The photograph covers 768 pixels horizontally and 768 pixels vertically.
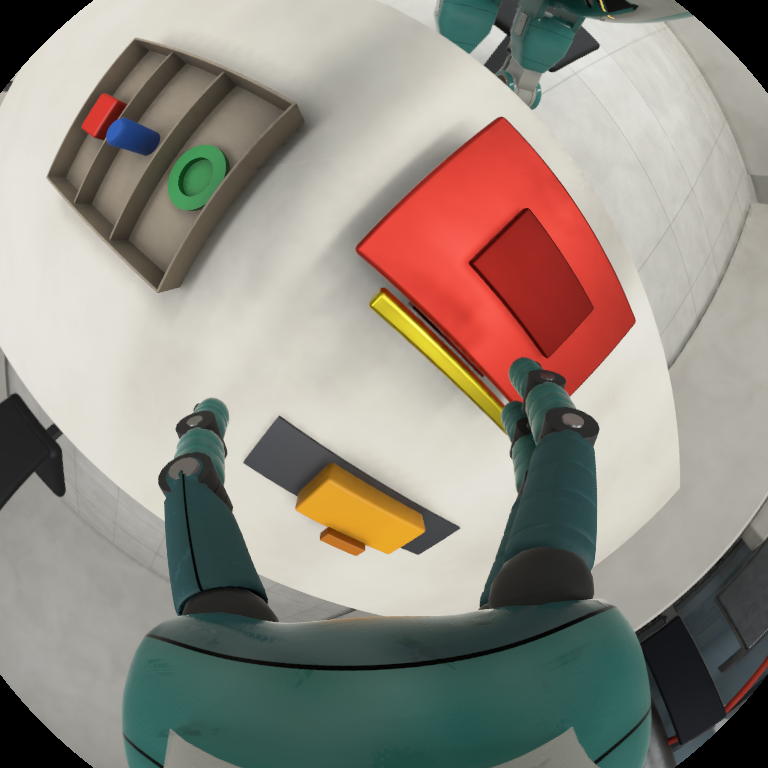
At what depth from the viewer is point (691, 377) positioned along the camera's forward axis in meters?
1.086

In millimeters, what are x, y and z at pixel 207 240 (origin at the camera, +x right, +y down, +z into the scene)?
(-150, -122, 194)

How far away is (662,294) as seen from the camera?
108.5 centimetres

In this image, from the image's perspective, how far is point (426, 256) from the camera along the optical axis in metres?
0.159

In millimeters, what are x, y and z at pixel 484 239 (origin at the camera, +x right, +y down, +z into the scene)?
(62, -88, 155)

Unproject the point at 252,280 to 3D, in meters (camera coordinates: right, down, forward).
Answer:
(-0.109, -0.086, 0.213)

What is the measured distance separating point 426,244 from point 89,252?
13.73 inches

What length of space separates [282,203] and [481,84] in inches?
8.25

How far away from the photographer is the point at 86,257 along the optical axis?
0.174m

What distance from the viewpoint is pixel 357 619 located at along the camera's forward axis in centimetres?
3.2

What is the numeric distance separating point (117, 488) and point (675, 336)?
4085 mm

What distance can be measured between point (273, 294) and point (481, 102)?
252mm

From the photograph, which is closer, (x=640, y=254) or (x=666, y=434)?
(x=666, y=434)

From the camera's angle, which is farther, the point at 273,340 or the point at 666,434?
the point at 666,434

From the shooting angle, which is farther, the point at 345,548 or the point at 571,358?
the point at 345,548

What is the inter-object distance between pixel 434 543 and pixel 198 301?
411 millimetres

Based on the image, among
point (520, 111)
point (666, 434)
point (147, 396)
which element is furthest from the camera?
point (666, 434)

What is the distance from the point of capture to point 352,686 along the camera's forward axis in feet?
0.057

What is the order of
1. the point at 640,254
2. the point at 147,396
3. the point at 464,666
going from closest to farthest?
the point at 464,666
the point at 147,396
the point at 640,254

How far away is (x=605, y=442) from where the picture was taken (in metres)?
0.321

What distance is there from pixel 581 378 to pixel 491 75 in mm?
288

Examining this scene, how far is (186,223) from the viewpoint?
0.597ft

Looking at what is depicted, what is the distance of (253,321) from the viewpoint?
228 mm
